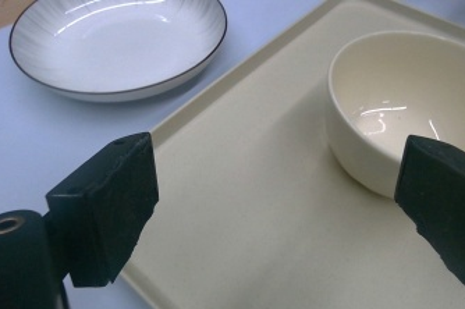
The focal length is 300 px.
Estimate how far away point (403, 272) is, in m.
0.183
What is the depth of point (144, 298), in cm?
15.9
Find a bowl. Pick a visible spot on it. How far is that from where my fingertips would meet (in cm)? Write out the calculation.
Where the fingertips would meet: at (269, 154), depth: about 10.8 cm
Bowl: at (105, 50), depth: about 28.5 cm
Ahead = object depth - fingertip depth = 28.5 - 10.8 = 17.7 cm
Right of the fingertips: about -14.8 cm
Down from the fingertips: about -10.6 cm
Distance = sqrt(ahead^2 + right^2 + down^2) = sqrt(17.7^2 + (-14.8)^2 + (-10.6)^2) = 25.4 cm
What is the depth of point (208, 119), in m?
0.245
